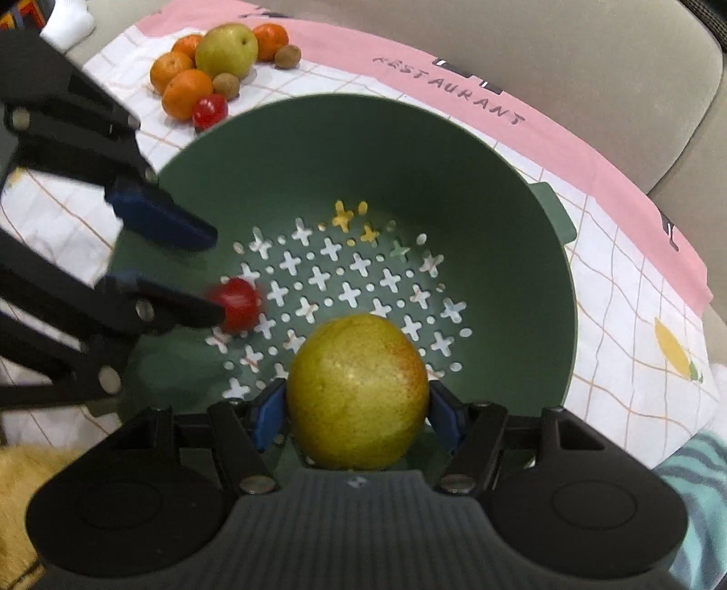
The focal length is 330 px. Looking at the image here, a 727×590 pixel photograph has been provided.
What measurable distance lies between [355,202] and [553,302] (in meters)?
0.130

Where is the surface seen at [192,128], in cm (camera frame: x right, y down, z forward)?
(-14.1, -14.8, 23.4)

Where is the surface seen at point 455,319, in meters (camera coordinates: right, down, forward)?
(0.057, 0.009, 0.199)

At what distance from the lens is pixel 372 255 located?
0.211 metres

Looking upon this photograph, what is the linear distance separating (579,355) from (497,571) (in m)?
0.219

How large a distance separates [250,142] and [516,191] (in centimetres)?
13.2

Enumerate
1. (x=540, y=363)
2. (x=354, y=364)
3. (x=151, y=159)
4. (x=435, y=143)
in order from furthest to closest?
(x=151, y=159), (x=435, y=143), (x=540, y=363), (x=354, y=364)

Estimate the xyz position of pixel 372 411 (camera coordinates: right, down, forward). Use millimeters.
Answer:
(4, 36, 109)

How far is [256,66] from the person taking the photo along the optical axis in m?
0.275

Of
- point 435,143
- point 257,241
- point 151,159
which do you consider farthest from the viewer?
point 151,159

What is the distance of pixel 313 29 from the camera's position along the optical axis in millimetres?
308

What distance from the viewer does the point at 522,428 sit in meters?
0.085

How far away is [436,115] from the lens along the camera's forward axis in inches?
5.77

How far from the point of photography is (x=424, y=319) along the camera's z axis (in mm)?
202

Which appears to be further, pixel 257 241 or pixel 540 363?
pixel 257 241

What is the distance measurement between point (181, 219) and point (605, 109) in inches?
16.75

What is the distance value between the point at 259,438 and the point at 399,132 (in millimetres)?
153

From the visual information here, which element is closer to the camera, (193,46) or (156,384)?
(156,384)

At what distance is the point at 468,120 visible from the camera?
273 millimetres

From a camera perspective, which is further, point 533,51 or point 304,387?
point 533,51

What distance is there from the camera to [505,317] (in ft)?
0.537

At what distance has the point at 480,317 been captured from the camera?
0.184m

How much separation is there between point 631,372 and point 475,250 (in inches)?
6.99
